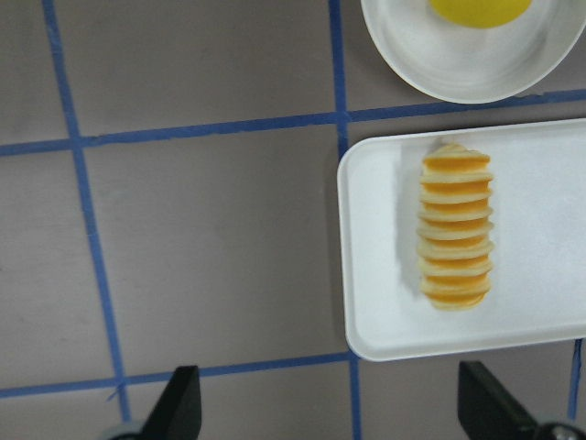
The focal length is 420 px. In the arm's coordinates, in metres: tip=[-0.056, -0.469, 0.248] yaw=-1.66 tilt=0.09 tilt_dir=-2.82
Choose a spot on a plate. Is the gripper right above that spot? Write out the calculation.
Plate: pixel (534, 304)
Where the gripper would land: (299, 236)
Error right in the picture ≈ 0.241 m
Error up in the picture ≈ -0.078 m
Picture right, in the arm's axes = (cos(yaw), sin(yaw)) = (cos(-1.66), sin(-1.66)) = (-0.089, -0.996)
Picture up, in the arm's axes = (-sin(yaw), cos(yaw)) = (0.996, -0.089)
Move = error right · picture right + error up · picture up = 0.241 · (-0.089, -0.996) + (-0.078) · (0.996, -0.089) = (-0.099, -0.233) m
Goal = tip + move = (-0.056, -0.469) + (-0.099, -0.233) = (-0.155, -0.702) m
Length of the move = √((-0.099)² + (-0.233)²) = 0.253 m
Lined up (within 0.02 m)? 0.253 ≥ 0.02, so no
